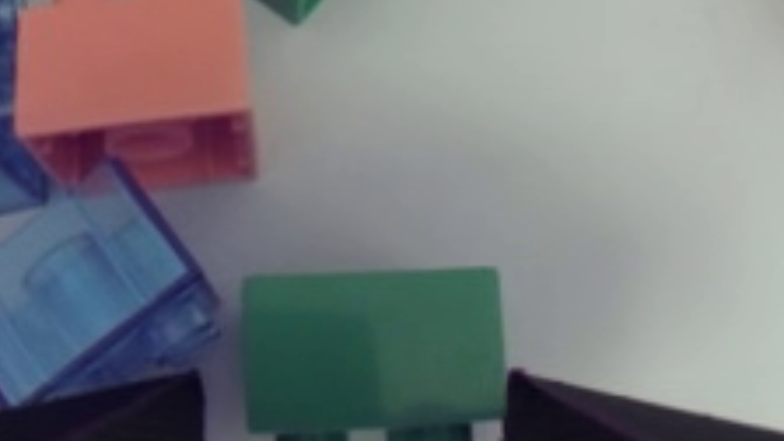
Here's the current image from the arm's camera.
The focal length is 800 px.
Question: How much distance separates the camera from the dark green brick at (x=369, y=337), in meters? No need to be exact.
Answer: Around 0.11 m

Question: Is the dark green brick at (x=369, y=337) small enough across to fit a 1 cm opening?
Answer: No

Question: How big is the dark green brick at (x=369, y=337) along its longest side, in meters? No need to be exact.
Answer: Around 0.04 m

